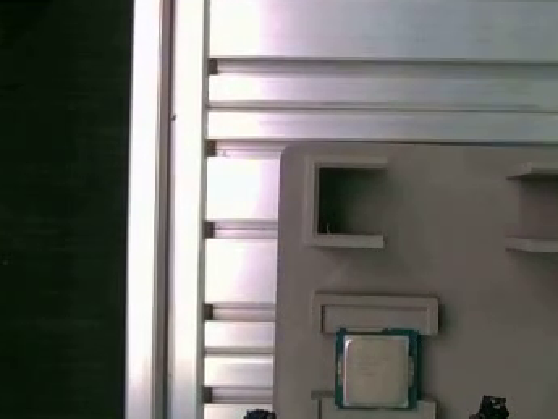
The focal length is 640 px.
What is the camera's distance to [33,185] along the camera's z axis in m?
1.210

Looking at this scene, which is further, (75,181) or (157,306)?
(75,181)

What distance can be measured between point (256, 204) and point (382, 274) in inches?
2.75

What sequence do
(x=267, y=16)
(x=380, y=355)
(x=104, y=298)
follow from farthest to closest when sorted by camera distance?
1. (x=104, y=298)
2. (x=267, y=16)
3. (x=380, y=355)

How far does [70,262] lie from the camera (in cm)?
120.3

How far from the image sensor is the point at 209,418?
32.0cm

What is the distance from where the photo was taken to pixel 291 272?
1.011 ft

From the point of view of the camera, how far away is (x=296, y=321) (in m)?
0.308

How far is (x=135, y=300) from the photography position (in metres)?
0.320

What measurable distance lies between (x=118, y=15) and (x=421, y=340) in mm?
1048

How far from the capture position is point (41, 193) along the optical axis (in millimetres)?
1208

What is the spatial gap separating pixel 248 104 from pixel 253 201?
1.89 inches

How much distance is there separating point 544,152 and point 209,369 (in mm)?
194

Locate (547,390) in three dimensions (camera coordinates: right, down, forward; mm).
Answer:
(128, 86, 298)

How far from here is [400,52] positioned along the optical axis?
309mm

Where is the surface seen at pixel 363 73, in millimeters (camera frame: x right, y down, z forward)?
(42, -67, 312)

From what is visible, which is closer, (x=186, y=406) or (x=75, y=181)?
(x=186, y=406)

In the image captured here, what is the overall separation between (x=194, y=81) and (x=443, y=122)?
0.407ft

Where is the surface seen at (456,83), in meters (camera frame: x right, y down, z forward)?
(0.088, -0.062, 0.308)

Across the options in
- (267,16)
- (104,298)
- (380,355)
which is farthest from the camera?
(104,298)

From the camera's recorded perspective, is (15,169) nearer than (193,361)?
No

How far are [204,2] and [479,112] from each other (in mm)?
146

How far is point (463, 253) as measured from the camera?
301 millimetres
